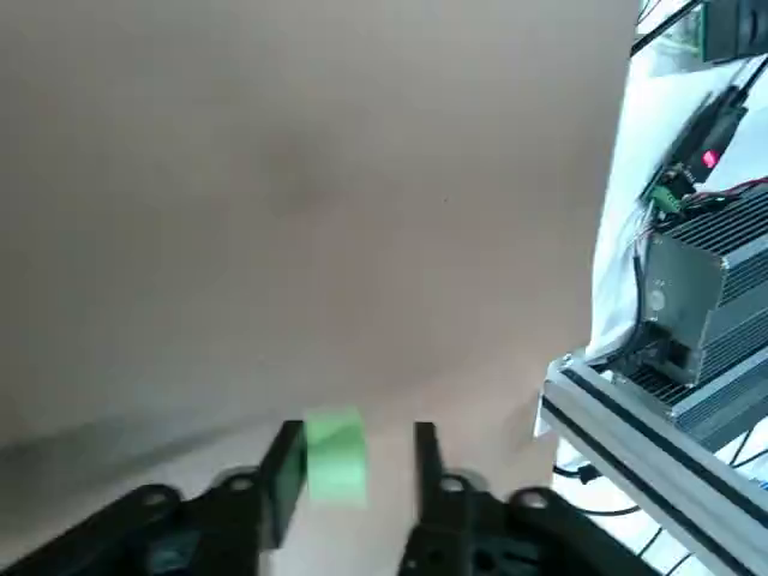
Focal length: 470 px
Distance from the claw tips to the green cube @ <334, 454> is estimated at 10 mm.
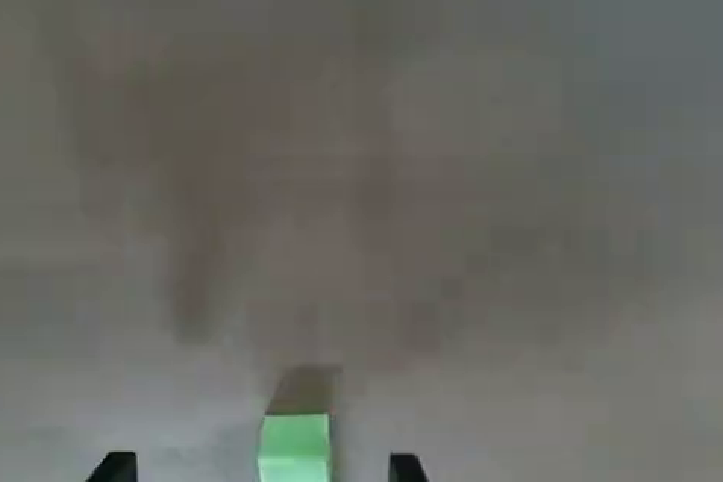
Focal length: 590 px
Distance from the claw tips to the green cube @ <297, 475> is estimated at 10 mm.
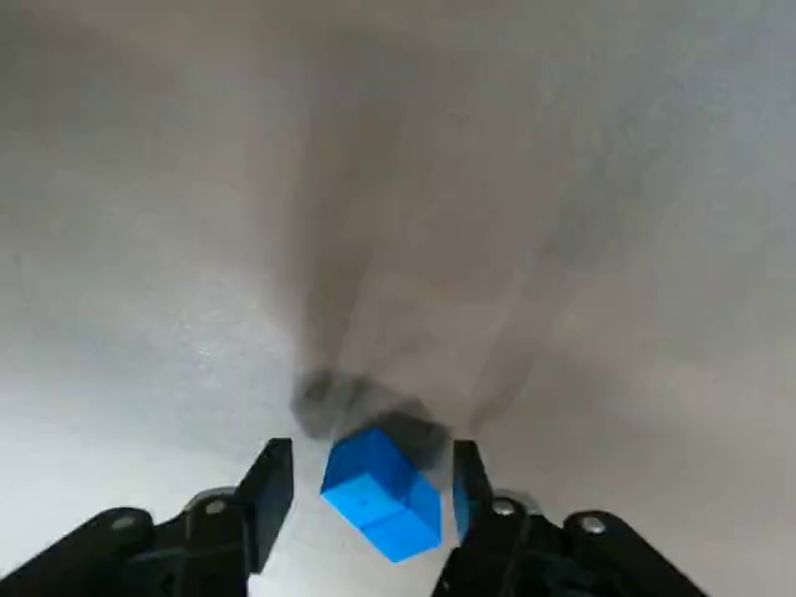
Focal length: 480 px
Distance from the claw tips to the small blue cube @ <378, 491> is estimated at 15 mm.
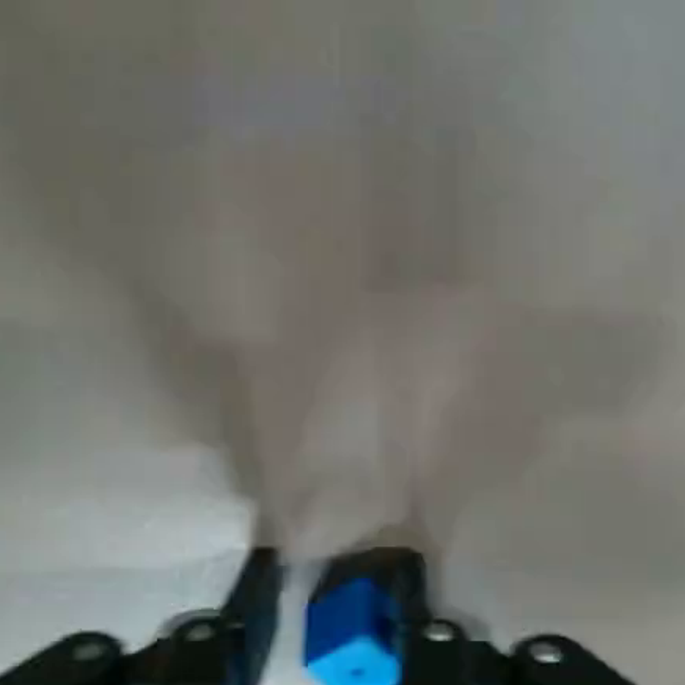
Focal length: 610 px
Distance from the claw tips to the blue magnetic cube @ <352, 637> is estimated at 23 mm.
